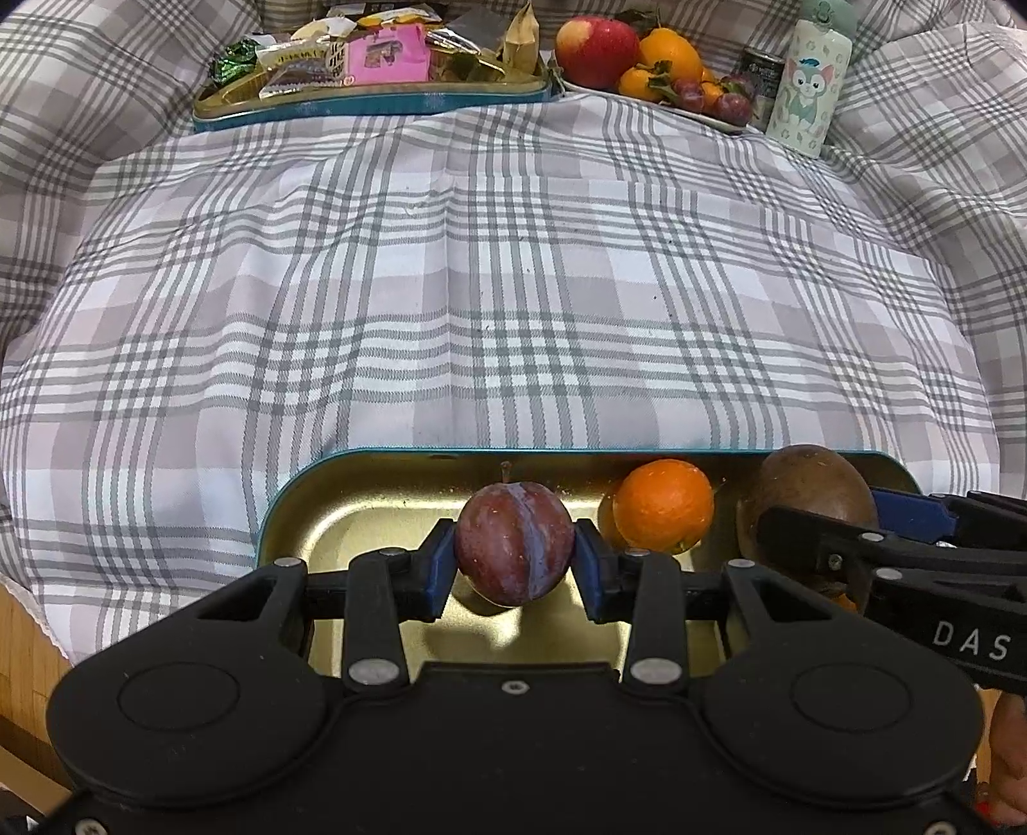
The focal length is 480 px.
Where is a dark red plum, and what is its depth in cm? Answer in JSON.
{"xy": [514, 553], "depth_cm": 12.9}
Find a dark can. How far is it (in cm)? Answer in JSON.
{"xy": [758, 71], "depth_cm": 36.3}
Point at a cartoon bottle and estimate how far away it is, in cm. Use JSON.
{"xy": [806, 84], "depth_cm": 32.2}
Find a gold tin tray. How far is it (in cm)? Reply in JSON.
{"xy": [334, 514], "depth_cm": 17.7}
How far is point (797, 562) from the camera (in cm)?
13.7
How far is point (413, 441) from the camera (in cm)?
17.9
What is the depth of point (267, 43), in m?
0.280
